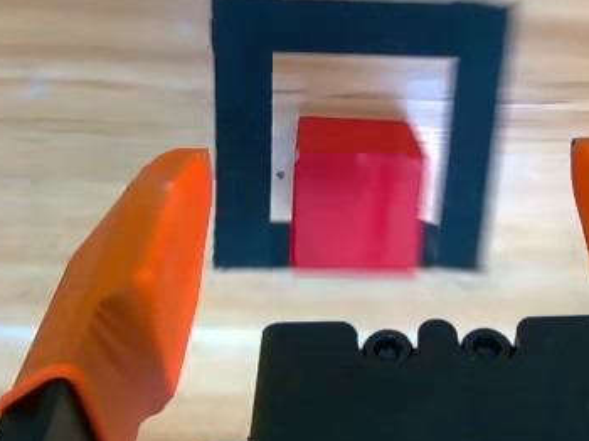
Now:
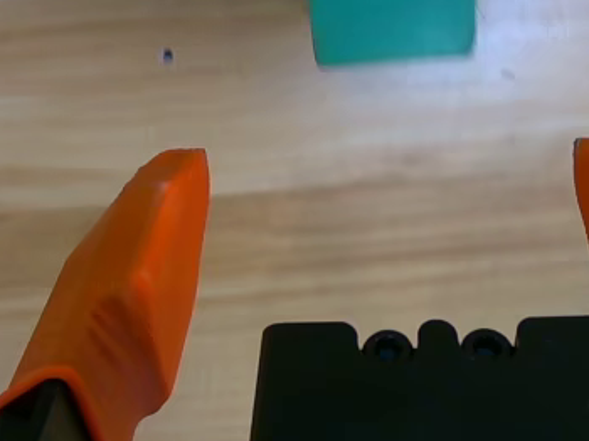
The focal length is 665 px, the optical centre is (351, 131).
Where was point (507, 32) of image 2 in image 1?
out of view
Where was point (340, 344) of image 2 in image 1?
on the gripper
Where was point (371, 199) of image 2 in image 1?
out of view
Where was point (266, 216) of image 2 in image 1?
out of view
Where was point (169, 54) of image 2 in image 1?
out of view
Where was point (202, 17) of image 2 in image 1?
out of view
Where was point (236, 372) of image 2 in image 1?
out of view
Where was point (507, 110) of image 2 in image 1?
out of view
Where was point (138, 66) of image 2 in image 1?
out of view
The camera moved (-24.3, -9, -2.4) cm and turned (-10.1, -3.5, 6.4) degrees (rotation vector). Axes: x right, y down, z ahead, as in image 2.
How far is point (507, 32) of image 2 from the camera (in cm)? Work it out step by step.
Same point in image 1: out of view, so can't triangulate
Estimated depth ≈ 20.7 cm
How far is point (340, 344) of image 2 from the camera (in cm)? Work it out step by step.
Same point in image 1: it moves with the camera, so can't triangulate
Estimated depth ≈ 7.6 cm
